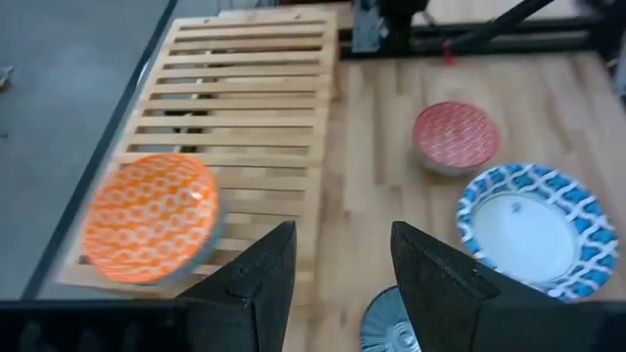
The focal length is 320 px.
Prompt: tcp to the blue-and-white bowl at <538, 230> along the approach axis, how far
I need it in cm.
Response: 28.8

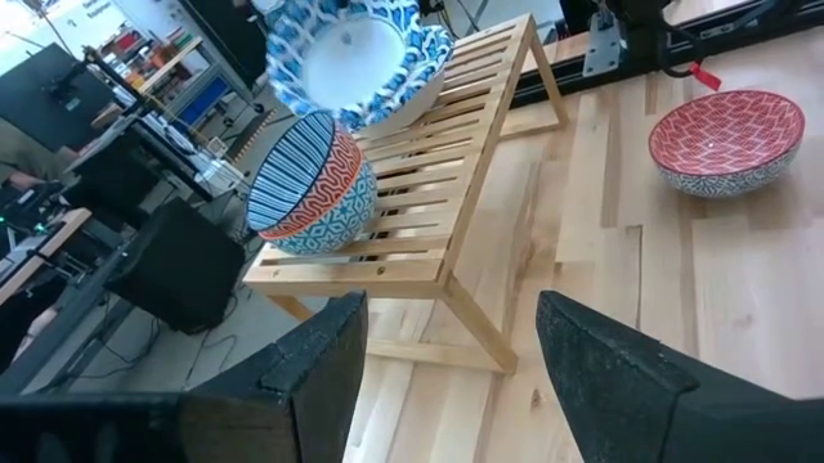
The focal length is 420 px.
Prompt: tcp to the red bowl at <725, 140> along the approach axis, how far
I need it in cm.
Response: 32.8

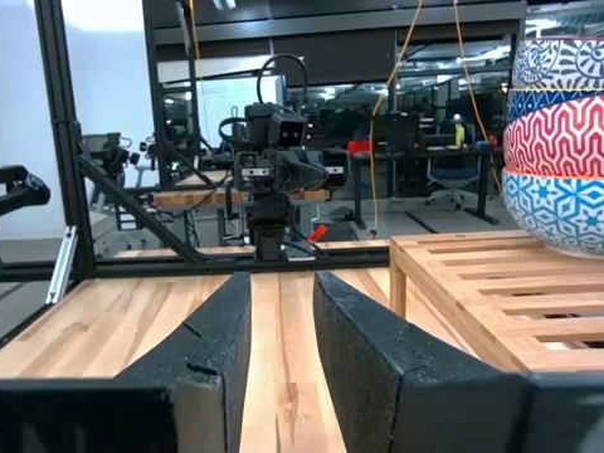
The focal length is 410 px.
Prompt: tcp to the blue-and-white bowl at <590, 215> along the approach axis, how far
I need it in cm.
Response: 13.6

